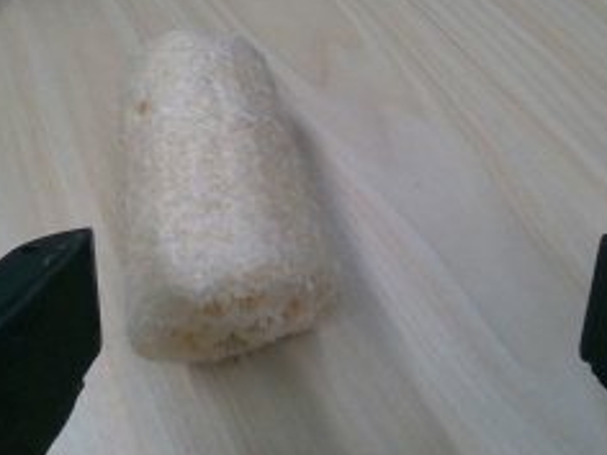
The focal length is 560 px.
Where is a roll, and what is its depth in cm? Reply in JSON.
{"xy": [222, 214], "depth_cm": 11.8}
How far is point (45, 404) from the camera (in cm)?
7.2
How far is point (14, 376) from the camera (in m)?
0.065
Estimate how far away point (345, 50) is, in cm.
20.9
